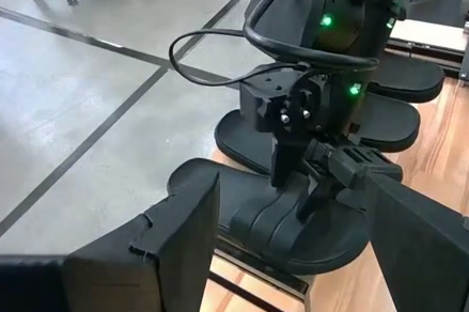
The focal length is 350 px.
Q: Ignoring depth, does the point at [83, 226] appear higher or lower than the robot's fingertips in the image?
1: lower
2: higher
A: 1: lower
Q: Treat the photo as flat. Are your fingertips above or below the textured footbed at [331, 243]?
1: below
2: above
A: 2: above
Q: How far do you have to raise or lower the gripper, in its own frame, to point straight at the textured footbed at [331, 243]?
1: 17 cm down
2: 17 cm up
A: 1: 17 cm down
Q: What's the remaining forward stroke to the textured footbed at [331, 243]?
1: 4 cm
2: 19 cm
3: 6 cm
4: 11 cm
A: 2: 19 cm
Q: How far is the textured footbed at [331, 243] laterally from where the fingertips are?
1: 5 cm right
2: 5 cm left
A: 1: 5 cm right
